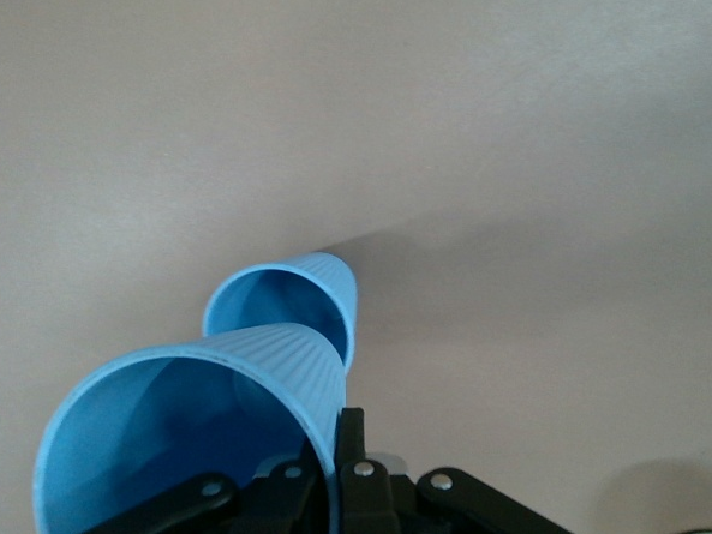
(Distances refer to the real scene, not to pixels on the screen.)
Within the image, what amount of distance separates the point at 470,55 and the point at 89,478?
298 mm

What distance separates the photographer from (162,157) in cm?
34.9

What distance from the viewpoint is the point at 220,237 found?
1.169 ft

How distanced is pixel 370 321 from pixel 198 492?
25.0 cm

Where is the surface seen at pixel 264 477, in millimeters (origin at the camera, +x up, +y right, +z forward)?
(-54, -23, 119)

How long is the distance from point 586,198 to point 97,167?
0.358 meters

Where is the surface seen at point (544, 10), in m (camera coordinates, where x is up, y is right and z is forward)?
(0.161, 0.118, 0.284)

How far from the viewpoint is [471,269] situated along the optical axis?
33.1cm

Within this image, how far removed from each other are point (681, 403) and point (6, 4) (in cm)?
56.8

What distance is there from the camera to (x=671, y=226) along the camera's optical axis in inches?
11.85

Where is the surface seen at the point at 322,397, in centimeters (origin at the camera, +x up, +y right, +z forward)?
(-4.1, -1.0, 14.7)

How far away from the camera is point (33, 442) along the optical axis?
432 mm

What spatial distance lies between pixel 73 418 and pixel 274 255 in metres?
0.225

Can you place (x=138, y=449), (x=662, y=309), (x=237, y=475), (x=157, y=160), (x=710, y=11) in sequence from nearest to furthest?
(x=138, y=449), (x=237, y=475), (x=710, y=11), (x=662, y=309), (x=157, y=160)

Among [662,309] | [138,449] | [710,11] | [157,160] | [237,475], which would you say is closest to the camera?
[138,449]

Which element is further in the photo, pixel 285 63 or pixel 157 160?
pixel 157 160

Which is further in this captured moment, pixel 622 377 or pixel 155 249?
pixel 155 249

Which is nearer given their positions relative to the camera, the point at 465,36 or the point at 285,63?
the point at 465,36

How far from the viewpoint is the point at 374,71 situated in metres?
0.310

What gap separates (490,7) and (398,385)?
0.272 metres

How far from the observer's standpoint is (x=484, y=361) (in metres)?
0.345

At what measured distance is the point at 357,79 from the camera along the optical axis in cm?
31.3

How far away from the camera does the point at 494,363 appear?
0.344 meters
